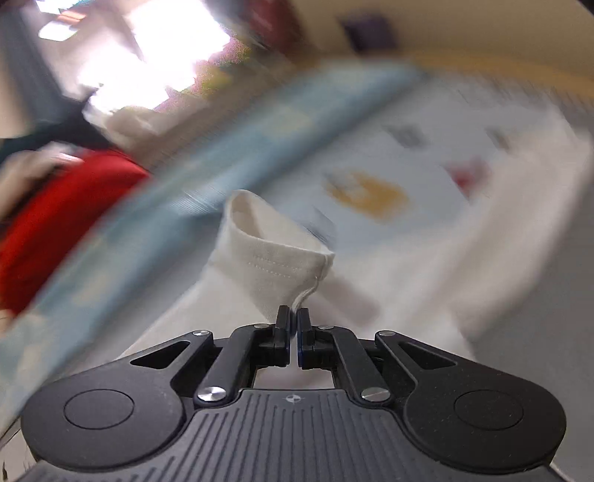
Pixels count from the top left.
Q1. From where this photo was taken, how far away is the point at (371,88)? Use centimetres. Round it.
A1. 64 centimetres

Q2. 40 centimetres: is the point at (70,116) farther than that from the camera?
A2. yes

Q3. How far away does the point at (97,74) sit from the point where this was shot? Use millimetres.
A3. 1329 millimetres

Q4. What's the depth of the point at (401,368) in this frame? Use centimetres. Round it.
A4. 7 centimetres

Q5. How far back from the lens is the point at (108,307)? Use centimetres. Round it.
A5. 44 centimetres

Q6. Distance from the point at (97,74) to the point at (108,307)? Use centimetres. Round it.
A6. 194 centimetres

